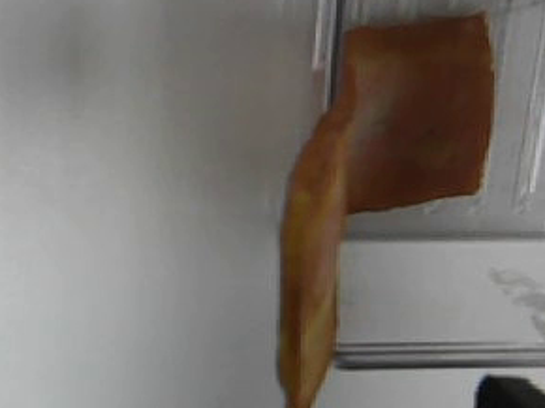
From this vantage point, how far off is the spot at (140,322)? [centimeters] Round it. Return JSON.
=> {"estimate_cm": 23}
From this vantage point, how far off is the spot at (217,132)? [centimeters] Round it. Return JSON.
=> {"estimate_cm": 22}
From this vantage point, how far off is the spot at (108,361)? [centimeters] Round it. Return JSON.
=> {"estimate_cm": 23}
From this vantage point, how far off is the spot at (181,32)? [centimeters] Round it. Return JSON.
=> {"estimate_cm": 21}
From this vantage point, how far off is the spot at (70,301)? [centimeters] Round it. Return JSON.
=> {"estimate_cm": 23}
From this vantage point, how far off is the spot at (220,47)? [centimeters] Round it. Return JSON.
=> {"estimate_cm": 21}
